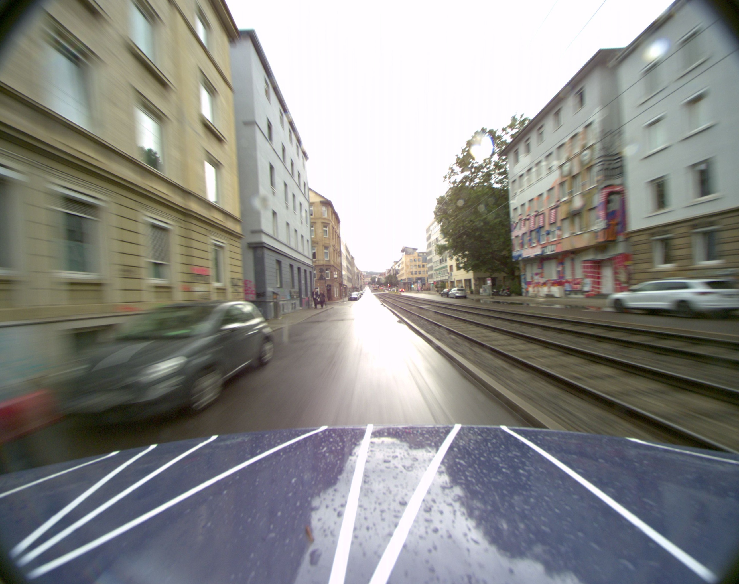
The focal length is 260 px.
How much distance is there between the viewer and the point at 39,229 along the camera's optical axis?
5.03 meters

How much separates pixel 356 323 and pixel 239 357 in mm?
9402

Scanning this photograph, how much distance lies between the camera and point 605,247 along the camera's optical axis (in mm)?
20375

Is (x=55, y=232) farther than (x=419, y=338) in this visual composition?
No

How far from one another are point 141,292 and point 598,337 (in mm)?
13246

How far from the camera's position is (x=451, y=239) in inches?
1444

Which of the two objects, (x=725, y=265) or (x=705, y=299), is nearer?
(x=705, y=299)

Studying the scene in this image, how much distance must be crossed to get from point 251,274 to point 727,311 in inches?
849

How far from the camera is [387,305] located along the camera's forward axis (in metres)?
30.7

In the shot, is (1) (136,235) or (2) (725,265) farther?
(2) (725,265)

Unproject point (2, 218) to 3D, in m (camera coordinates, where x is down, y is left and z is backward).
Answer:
(-1.38, 6.58, -4.64)

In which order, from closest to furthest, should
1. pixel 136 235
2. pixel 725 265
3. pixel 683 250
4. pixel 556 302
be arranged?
pixel 136 235 < pixel 725 265 < pixel 683 250 < pixel 556 302

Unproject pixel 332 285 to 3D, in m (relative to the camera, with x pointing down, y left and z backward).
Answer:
(-1.61, 6.97, -46.64)

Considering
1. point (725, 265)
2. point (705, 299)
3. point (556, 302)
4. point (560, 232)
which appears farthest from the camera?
point (560, 232)

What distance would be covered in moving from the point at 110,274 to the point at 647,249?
80.3 feet

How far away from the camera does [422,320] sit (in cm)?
1395

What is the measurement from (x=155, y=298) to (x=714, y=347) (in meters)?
14.1

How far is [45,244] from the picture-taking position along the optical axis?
16.7 feet

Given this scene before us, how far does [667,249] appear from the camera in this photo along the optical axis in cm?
1589

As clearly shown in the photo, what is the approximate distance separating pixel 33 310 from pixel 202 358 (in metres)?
4.18

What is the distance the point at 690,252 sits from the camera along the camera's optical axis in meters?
13.3

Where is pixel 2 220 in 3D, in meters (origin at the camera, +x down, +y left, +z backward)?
(-1.34, 6.62, -4.66)

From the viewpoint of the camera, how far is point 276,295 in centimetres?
1603
